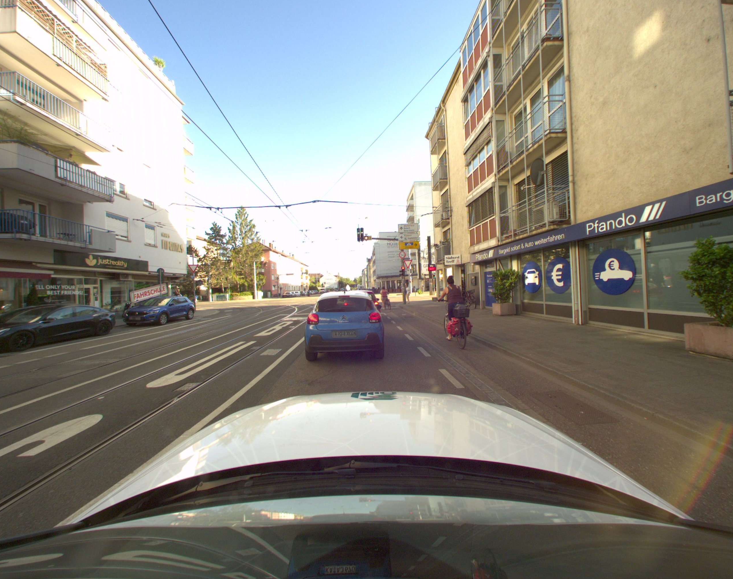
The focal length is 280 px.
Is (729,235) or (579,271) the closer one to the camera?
(729,235)

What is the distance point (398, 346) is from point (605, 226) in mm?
5828

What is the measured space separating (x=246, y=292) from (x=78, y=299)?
146 feet

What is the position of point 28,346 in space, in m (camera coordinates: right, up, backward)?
(-11.26, -1.88, -9.45)

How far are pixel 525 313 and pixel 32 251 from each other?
2197 cm

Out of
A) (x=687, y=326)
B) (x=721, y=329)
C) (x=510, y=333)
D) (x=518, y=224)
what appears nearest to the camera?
(x=721, y=329)

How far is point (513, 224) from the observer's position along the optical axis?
11.4m

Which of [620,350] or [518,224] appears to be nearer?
[620,350]

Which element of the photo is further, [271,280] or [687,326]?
[271,280]

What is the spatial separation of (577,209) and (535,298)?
14.0 ft

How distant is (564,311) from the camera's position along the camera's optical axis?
8.92 m

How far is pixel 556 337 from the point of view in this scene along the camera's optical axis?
669 cm

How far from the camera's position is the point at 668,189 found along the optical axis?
18.7 ft

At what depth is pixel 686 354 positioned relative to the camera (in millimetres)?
4620

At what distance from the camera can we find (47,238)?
1226cm

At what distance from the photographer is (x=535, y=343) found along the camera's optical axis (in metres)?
6.28

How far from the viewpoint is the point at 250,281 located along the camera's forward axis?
62155 millimetres

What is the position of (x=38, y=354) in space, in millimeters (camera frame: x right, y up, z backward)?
(-9687, -1903, -8387)

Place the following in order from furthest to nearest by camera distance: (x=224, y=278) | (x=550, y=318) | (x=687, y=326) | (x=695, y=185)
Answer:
(x=224, y=278), (x=550, y=318), (x=695, y=185), (x=687, y=326)

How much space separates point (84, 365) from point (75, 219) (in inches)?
560

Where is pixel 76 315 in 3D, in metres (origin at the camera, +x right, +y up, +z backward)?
(-11.47, -1.02, -11.17)

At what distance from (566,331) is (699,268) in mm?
3000

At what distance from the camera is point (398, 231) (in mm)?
23263
